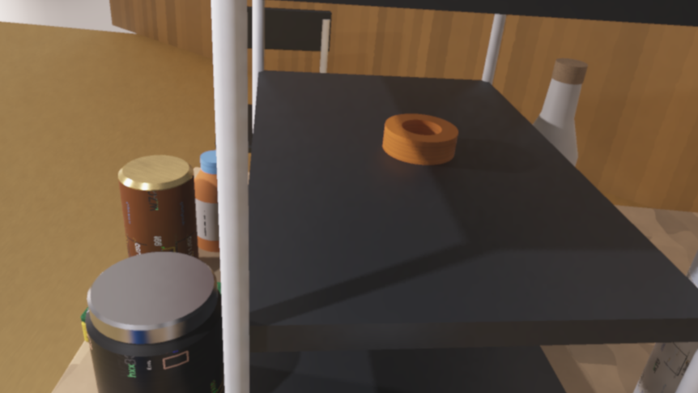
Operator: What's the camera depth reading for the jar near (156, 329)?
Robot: 34.8 centimeters
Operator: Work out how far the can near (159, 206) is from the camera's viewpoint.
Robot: 50.8 centimeters
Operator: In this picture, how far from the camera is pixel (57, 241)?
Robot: 219.5 centimeters
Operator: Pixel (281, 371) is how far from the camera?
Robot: 46.2 centimeters
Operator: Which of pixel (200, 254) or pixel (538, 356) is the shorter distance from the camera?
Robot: pixel (538, 356)
